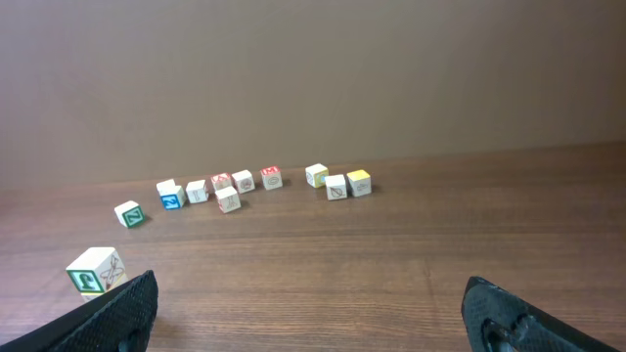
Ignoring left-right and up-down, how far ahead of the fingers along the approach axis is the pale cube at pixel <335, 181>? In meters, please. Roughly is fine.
0.38 m
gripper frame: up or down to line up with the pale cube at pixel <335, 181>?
down
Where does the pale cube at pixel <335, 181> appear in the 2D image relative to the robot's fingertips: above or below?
above
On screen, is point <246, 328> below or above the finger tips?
below
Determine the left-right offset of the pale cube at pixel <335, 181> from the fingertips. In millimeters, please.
right: 38 mm
